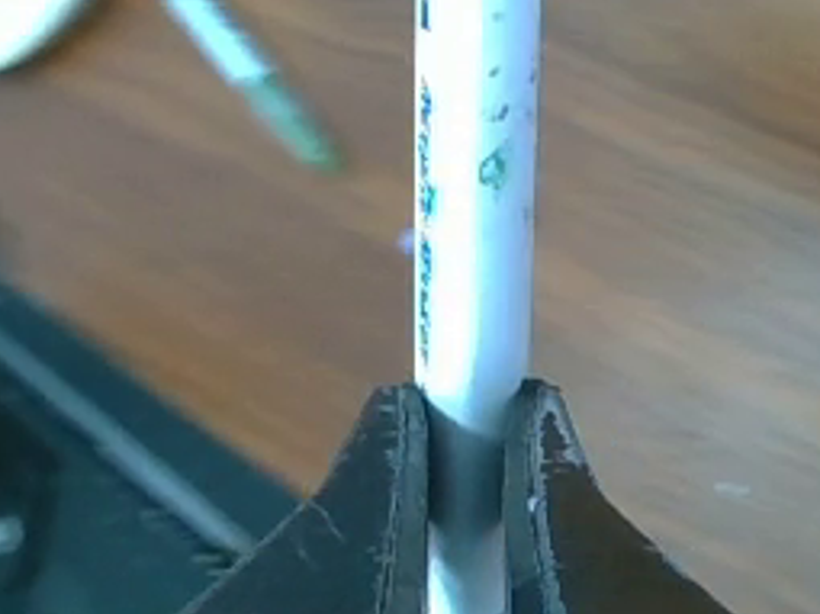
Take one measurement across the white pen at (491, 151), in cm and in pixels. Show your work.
True size ≈ 1.2 cm
Opposite edges: (416, 151), (535, 151)
Size in the image = 535 - 416 = 119 px
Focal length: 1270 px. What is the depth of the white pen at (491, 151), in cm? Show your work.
Distance from the camera = focal length × true size / size in the image = 1270 × 1.2 / 119 = 12.8 cm
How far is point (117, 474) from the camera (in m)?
0.45
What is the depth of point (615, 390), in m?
0.32
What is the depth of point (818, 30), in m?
0.29
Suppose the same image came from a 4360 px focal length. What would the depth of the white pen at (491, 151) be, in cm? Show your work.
Distance from the camera = focal length × true size / size in the image = 4360 × 1.2 / 119 = 44.0 cm
